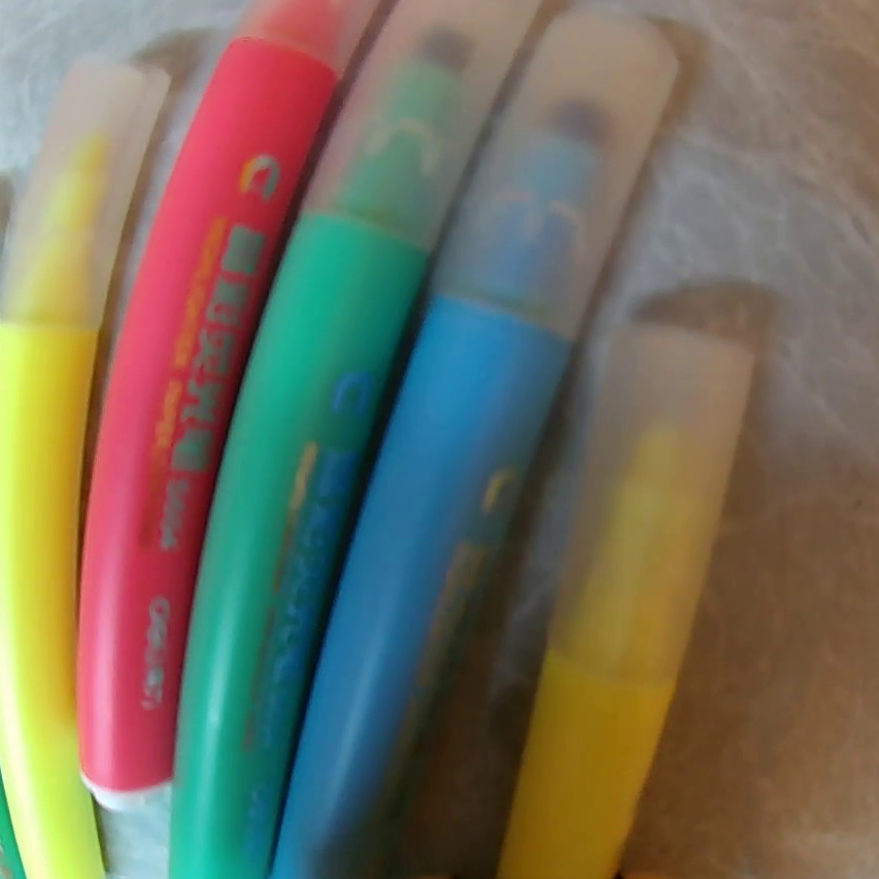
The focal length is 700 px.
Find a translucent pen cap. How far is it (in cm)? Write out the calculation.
Location: (670, 410)
Edge pixels: (608, 676), (687, 332)
Apparent span = √((687 − 608)² + (676 − 332)²) = 353 px
Physical span ≈ 3.8 cm
Distance from the camera = focal length × physical span / apparent span = 700 × 3.8 / 353 = 7.5 cm
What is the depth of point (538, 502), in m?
0.08
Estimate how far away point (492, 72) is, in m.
0.07
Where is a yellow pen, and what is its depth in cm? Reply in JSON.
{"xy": [88, 168], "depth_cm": 7.1}
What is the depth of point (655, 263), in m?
0.07
